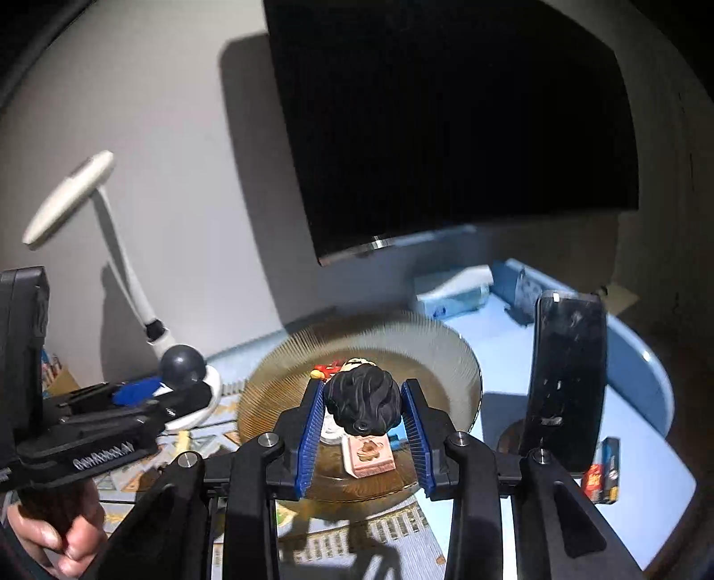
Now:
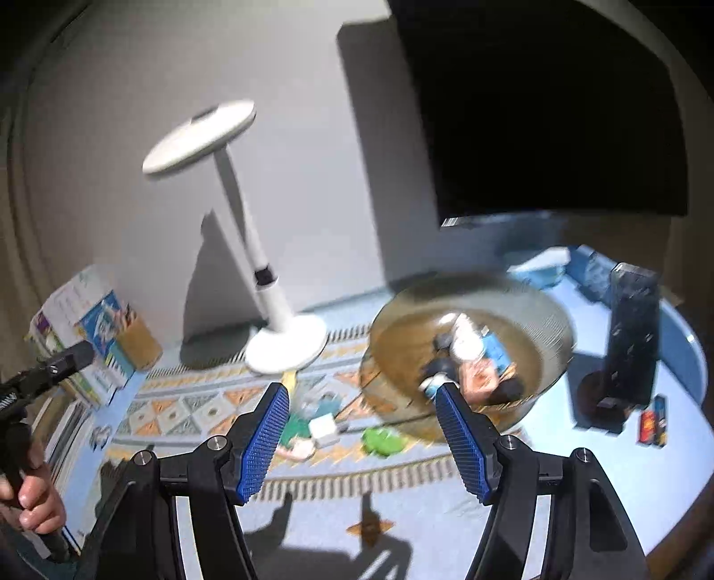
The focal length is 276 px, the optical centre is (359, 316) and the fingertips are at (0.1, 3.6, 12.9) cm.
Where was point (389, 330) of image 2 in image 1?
[274, 384]
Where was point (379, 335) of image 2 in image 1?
[263, 390]
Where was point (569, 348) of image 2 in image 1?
[477, 395]
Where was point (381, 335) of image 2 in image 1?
[265, 390]
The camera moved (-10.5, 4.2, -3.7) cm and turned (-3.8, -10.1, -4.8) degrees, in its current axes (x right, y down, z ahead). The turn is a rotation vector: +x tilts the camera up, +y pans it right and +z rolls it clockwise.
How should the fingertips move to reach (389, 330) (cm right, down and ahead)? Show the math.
Same point in image 1: (274, 384)
Lens distortion: too large to triangulate
Depth ≈ 39.2 cm
Right of the camera = (x − centre x) × depth ÷ focal length = (389 − 359) × 39.2 ÷ 276 = 4.3 cm
Down from the camera = (y − centre y) × depth ÷ focal length = (330 − 316) × 39.2 ÷ 276 = 2.0 cm
Offset = (right, down, depth) − fingertips = (4.3, 2.0, 39.2) − (0.1, 3.6, 12.9) = (4.2, -1.6, 26.3) cm
Would the fingertips close on that exact spot? no
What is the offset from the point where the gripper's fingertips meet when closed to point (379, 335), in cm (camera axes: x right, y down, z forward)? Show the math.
Same point in image 1: (263, 390)
Lens distortion: too large to triangulate
Depth ≈ 37.1 cm
Right of the camera = (x − centre x) × depth ÷ focal length = (379 − 359) × 37.1 ÷ 276 = 2.7 cm
Down from the camera = (y − centre y) × depth ÷ focal length = (335 − 316) × 37.1 ÷ 276 = 2.6 cm
Offset = (right, down, depth) − fingertips = (2.7, 2.6, 37.1) − (0.1, 3.6, 12.9) = (2.6, -1.0, 24.2) cm
Would the fingertips close on that exact spot? no
